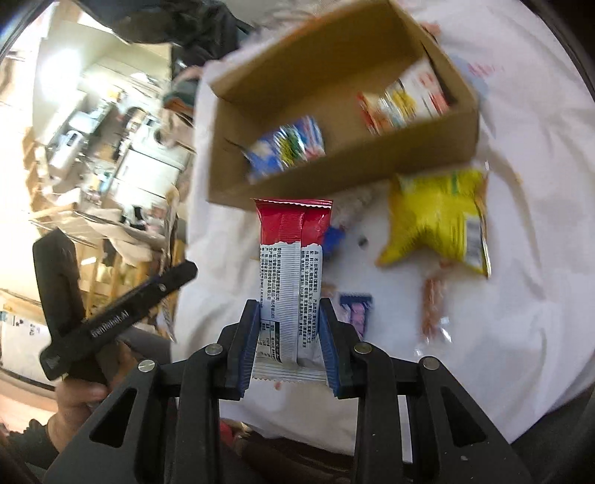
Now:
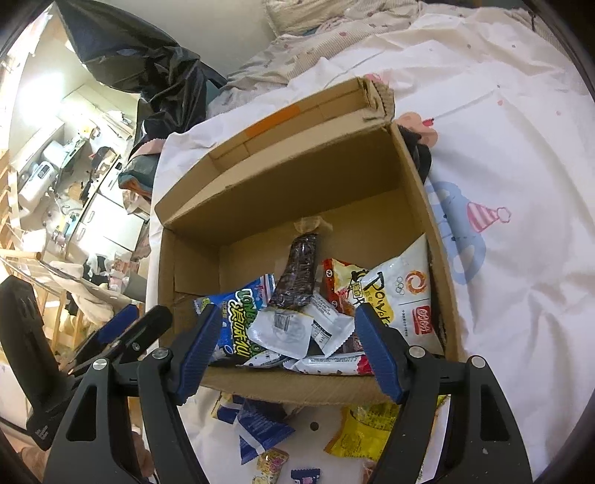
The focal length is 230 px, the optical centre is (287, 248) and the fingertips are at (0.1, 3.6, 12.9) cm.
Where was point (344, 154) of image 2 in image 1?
[361, 20]
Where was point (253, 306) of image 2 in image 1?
[298, 138]
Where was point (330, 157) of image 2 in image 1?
[350, 23]
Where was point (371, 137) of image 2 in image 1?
[377, 8]
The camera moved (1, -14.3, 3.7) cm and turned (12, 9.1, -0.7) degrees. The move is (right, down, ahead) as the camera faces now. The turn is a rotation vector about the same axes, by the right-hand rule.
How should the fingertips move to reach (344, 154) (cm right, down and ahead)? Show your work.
In image 1: (361, 20)
Lens distortion: too large to triangulate
Depth by eye ≈ 17.3 cm
Right of the camera ≈ 4.7 cm
Down from the camera ≈ -7.7 cm
From the fingertips = (right, down, depth) − fingertips = (4.7, -7.7, 17.3) − (0.1, 3.6, 12.9) = (4.6, -11.3, 4.4) cm
If I closed now, would that point be between the fingertips? no
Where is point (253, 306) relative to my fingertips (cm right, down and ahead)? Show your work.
In image 1: (298, 138)
Lens distortion: too large to triangulate
Depth by eye ≈ 24.8 cm
Right of the camera ≈ -3.8 cm
Down from the camera ≈ 6.5 cm
From the fingertips = (right, down, depth) − fingertips = (-3.8, 6.5, 24.8) − (0.1, 3.6, 12.9) = (-3.9, 2.9, 11.9) cm
If I closed now, would that point be between the fingertips? no
